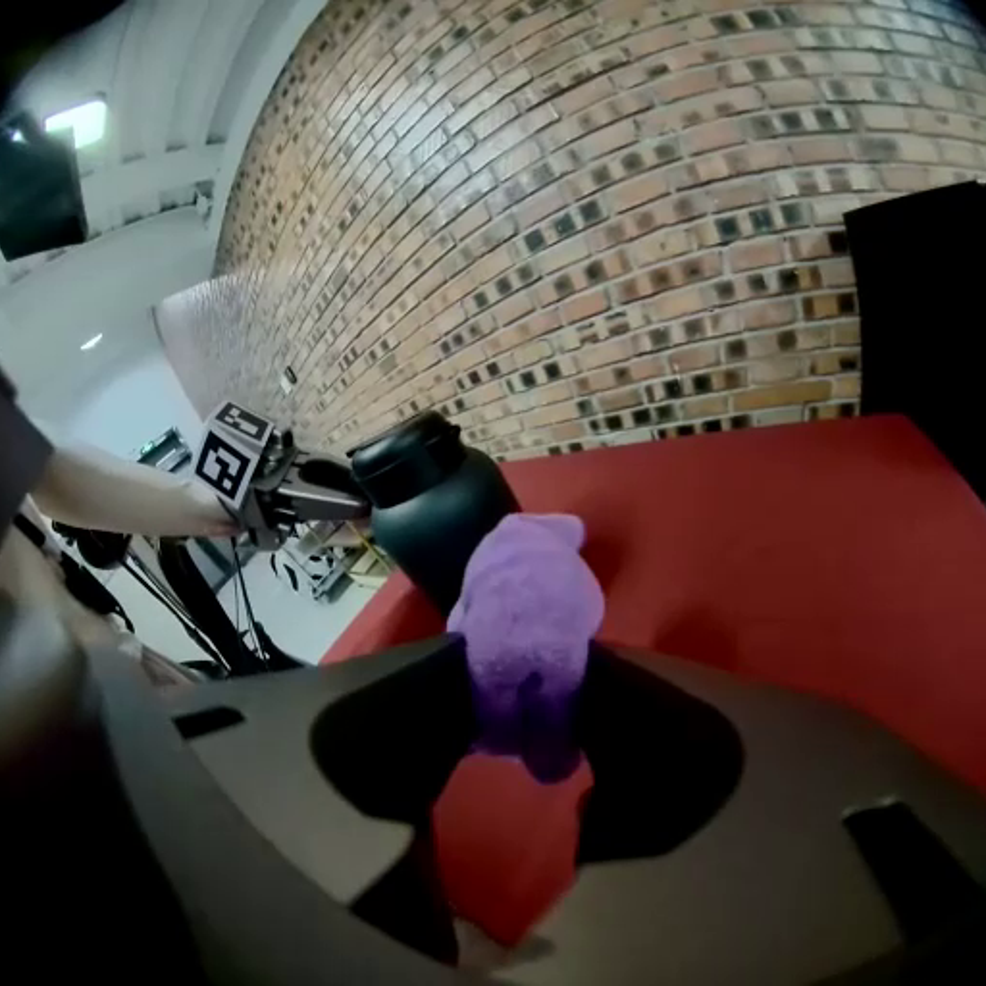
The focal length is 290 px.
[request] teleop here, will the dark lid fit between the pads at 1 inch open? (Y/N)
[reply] N
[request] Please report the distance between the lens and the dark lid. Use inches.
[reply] Approx. 8.3 inches
